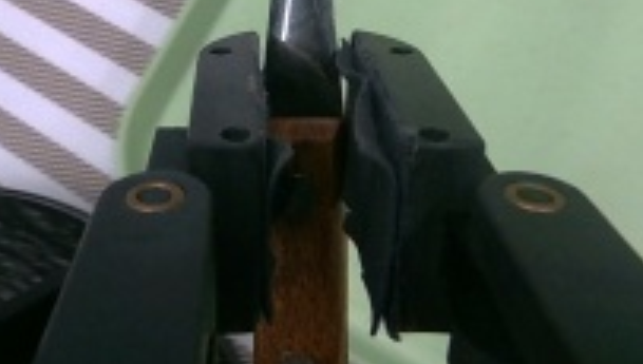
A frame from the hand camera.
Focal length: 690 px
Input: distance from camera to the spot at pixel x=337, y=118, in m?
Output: 0.10 m
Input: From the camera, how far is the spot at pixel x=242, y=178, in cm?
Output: 8 cm
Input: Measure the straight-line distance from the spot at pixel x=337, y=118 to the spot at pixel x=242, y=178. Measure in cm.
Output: 2 cm
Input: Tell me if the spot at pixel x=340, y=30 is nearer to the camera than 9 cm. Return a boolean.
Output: False
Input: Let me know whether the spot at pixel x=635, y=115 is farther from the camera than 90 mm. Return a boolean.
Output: True
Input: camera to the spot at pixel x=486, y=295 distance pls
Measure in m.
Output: 0.08 m
